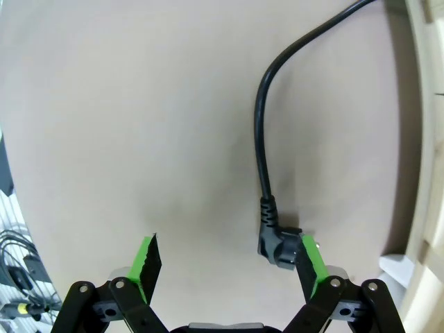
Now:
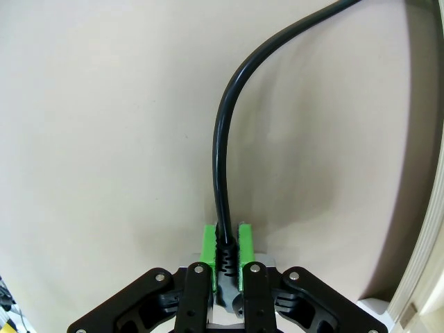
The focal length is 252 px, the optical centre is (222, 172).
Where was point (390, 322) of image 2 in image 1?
[410, 265]
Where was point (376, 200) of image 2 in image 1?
[383, 164]
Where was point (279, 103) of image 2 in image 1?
[304, 94]
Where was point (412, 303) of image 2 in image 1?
[424, 240]
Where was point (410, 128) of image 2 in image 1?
[401, 105]
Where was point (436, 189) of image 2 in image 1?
[425, 144]
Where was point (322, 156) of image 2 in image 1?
[338, 131]
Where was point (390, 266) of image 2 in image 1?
[402, 222]
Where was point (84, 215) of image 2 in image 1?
[150, 195]
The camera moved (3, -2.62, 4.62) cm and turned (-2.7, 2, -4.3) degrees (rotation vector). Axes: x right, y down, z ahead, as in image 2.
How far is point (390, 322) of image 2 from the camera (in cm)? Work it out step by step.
Match in image 1: (410, 265)
Lens distortion: too large to triangulate
Estimated depth ≈ 13.6 cm
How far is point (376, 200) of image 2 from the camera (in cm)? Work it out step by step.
Match in image 1: (383, 164)
Lens distortion: too large to triangulate
Estimated depth ≈ 15.4 cm
